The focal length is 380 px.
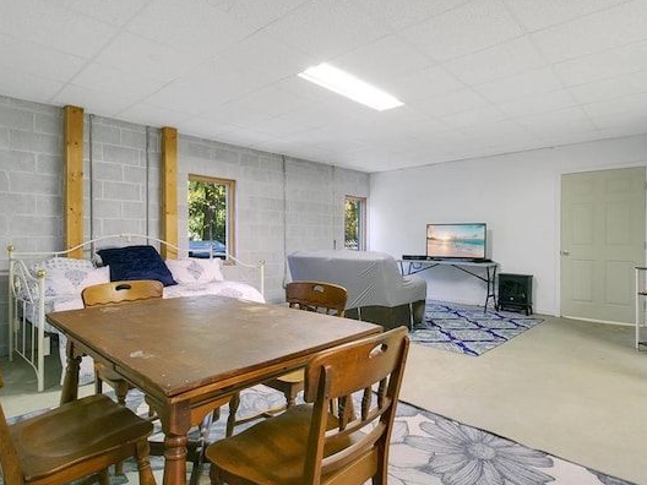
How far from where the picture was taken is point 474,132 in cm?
483

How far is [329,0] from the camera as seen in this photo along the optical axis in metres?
2.11

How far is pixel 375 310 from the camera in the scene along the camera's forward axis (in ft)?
14.1

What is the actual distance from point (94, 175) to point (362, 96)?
9.50 feet

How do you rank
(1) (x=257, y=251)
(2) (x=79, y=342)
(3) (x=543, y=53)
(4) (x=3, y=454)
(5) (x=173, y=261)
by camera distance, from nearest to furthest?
(4) (x=3, y=454), (2) (x=79, y=342), (3) (x=543, y=53), (5) (x=173, y=261), (1) (x=257, y=251)

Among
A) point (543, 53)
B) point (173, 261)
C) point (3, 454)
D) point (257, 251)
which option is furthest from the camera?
point (257, 251)

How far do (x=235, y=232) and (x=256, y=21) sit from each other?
3424 mm

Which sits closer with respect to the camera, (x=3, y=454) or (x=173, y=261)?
(x=3, y=454)

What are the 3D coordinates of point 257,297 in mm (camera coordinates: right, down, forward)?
(-654, 541, 3684)

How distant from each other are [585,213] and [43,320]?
6.28 metres

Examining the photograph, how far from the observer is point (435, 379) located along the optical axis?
3.00 meters

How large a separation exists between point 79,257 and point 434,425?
3.58m

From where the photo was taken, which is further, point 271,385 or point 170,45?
point 170,45

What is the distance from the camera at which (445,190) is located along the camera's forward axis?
22.1 feet

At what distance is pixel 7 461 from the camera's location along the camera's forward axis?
951 millimetres

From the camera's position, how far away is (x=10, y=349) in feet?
10.7

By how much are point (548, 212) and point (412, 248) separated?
7.47 feet

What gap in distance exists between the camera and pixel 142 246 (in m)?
3.93

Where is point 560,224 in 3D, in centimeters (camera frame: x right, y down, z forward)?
(339, -25, 554)

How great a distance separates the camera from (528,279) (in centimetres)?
558

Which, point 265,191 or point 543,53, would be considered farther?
point 265,191

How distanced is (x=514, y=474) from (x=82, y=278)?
3.38 meters

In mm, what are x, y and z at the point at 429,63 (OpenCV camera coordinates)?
(793, -1352, 2886)
